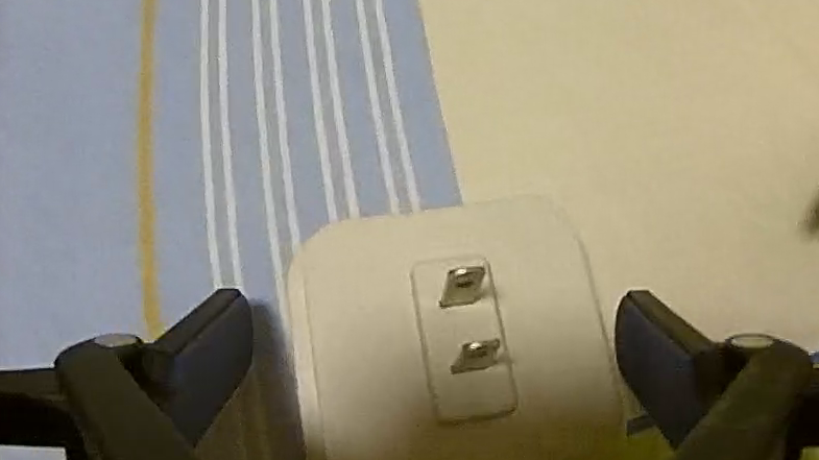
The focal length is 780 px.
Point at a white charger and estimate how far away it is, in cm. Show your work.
Pixel: (449, 337)
Edges: (297, 379), (608, 340)
Size in pixels = sqrt((608 - 297)**2 + (379 - 340)**2) = 313 px
True size ~ 5.5 cm
Depth = focal length * true size / size in pixels = 780 * 5.5 / 313 = 13.7 cm
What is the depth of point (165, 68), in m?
0.198
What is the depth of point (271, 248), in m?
0.176
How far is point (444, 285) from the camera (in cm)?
13.5
